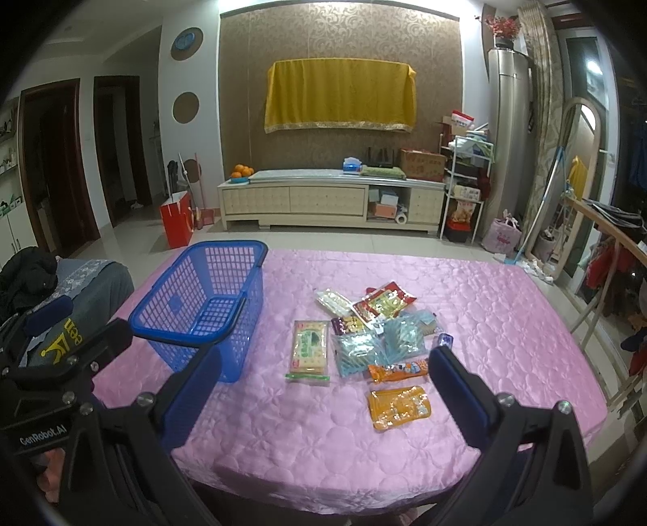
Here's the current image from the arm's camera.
**How far does the camera sit from the pink table at (506, 324)? Round it. Use a full sentence.**
The camera's distance to the pink table at (506, 324) comes out to 0.4 m.

**For this image, is the camera closer to the spot at (394, 303) or not, when compared with the snack packets at (364, 336)? Reply YES or NO.**
NO

**Using depth, how far is the snack packets at (364, 336) from the pink table at (506, 324)? Round it. Answer in a sentence.**
Taking depth into account, the snack packets at (364, 336) and the pink table at (506, 324) are 0.3 m apart.

**What's the 3D distance the spot at (394, 303) to the spot at (163, 210)? Round it. Answer in a sentence.**
The distance of the spot at (394, 303) from the spot at (163, 210) is about 1.7 m.

**How far does the camera sit from the spot at (445, 124)? Round it. Answer in a sentence.**
Along the camera's viewing axis, the spot at (445, 124) is 1.5 m out.

**From the spot at (378, 147), how far is the spot at (168, 156)? Round it. Answer in a sentence.**
distance from the spot at (378, 147) to the spot at (168, 156) is roughly 1.9 m

